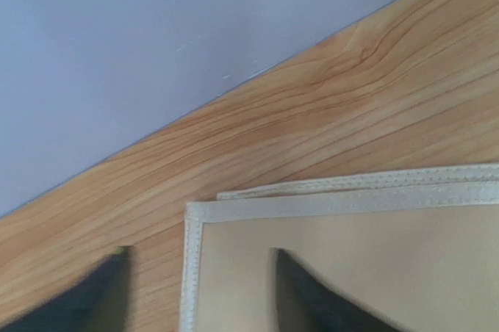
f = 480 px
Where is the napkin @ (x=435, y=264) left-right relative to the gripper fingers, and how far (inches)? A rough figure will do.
3 inches to the right
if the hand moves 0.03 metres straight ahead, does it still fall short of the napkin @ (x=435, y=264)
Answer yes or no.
No
